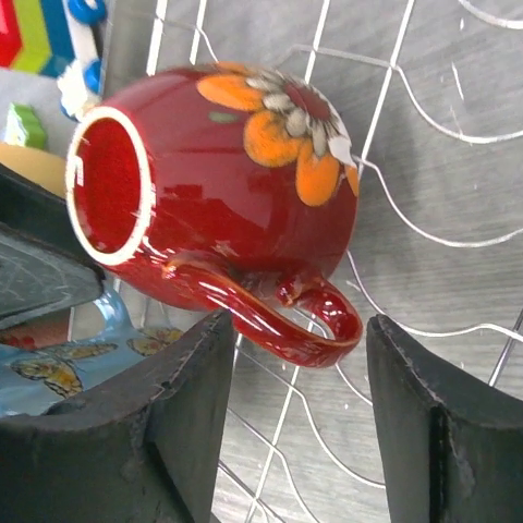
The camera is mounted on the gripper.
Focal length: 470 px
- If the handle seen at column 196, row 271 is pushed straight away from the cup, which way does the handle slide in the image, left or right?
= right
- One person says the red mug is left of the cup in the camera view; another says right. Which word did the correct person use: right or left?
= right
